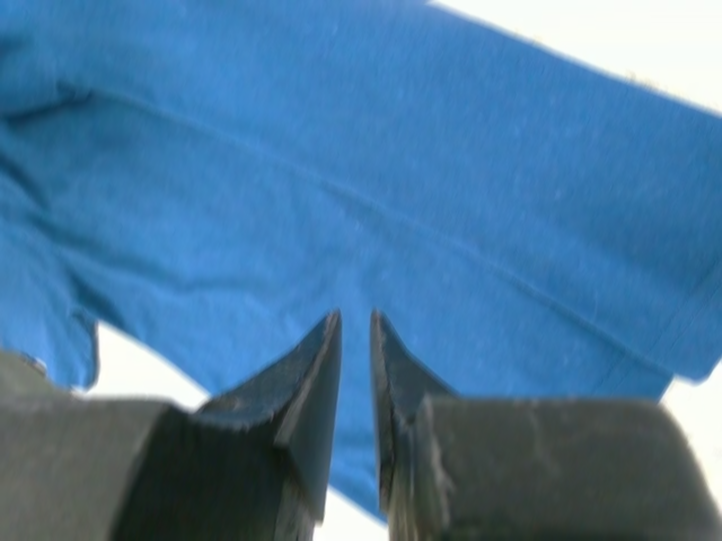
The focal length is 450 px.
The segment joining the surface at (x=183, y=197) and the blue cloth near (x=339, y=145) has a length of 5.0 inches.
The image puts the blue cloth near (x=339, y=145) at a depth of 9.3 inches.
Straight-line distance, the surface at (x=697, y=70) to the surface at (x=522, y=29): 2.7 inches.
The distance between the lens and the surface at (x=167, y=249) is 12.7 inches.
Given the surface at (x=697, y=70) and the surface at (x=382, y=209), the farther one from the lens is the surface at (x=382, y=209).
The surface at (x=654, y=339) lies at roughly 8.2 inches from the camera.
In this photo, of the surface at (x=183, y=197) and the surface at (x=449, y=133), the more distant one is the surface at (x=183, y=197).
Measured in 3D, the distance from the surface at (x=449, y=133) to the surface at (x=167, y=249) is 8.8 inches.
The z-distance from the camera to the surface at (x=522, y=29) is 7.3 inches.
